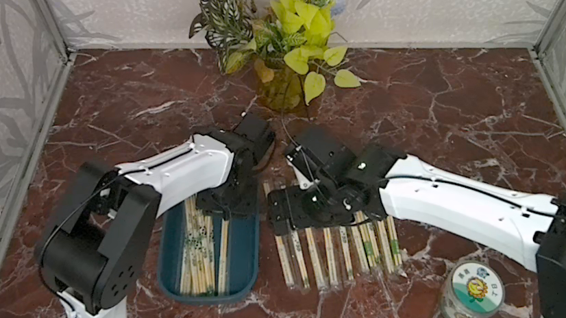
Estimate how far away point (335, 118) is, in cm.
109.8
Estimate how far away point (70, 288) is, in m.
0.501
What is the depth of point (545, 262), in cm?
44.8
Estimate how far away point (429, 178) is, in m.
0.567
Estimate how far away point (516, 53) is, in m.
1.228
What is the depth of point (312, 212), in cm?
73.7
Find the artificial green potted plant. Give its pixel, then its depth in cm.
(287, 44), 92.9 cm
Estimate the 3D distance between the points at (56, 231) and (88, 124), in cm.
61.3
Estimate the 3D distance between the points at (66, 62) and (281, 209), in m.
0.756
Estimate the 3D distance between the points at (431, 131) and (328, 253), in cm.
36.1
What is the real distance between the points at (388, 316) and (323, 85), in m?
0.407
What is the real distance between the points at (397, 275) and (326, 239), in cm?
13.7
